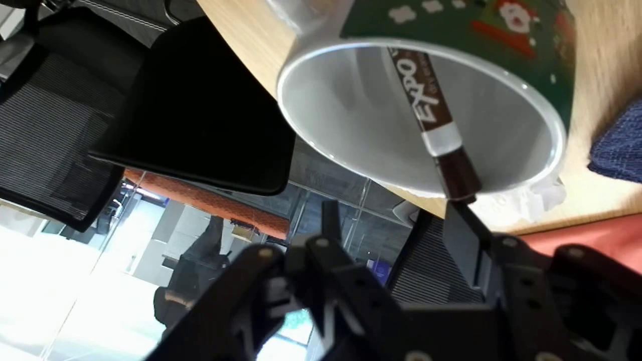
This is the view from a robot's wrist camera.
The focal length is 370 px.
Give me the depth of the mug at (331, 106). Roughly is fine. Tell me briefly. Close to 190 millimeters.
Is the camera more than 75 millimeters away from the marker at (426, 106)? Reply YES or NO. YES
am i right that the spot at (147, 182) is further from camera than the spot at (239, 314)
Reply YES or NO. YES
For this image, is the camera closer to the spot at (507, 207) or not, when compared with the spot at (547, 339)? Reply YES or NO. NO
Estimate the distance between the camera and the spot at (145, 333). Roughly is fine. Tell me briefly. About 4020 millimeters from the camera.
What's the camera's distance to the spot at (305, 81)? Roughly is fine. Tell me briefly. Looks like 160 millimeters.
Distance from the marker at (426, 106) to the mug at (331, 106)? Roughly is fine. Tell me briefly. 60 millimeters or so.
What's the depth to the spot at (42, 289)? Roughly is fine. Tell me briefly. About 3690 millimeters from the camera.
